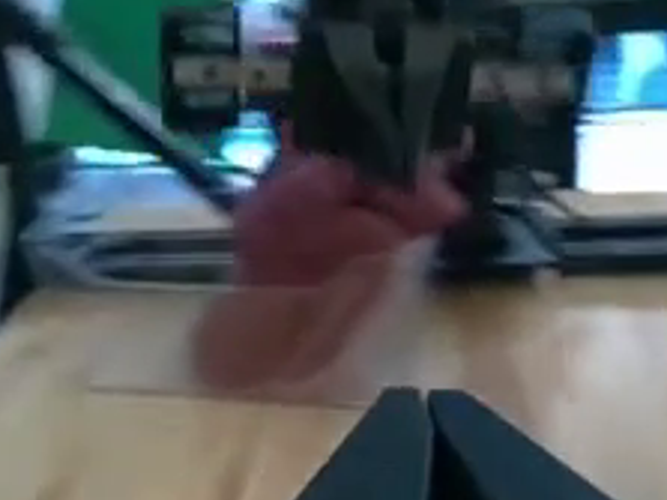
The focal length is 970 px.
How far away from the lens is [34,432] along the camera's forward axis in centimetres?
60.2

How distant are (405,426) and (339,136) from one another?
29.5 centimetres

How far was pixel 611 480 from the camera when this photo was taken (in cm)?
51.8

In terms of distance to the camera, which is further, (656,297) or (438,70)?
(656,297)

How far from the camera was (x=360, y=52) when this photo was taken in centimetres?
38.0

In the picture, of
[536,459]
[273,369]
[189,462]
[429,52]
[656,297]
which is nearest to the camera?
[536,459]

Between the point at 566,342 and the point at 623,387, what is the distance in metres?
0.063

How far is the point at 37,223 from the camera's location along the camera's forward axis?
2.550ft

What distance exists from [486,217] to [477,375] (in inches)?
6.61

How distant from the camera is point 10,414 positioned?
2.055ft

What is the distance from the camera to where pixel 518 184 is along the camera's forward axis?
2.557 ft

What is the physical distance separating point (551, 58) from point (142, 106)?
1.356ft

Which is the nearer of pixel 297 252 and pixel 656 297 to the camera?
pixel 297 252

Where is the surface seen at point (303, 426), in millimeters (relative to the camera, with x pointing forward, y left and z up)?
(586, 18, -106)

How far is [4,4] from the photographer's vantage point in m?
0.718

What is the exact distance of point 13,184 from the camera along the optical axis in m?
0.766

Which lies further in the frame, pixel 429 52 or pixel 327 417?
pixel 327 417

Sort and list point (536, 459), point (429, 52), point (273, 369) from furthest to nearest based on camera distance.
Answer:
point (273, 369) > point (429, 52) > point (536, 459)

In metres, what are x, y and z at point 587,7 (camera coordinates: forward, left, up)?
(1.125, -0.294, 0.279)

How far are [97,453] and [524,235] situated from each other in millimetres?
369

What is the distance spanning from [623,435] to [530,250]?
22.0 cm

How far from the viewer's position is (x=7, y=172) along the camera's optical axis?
0.762 metres

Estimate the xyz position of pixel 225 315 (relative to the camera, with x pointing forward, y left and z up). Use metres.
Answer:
(0.606, 0.066, -0.041)
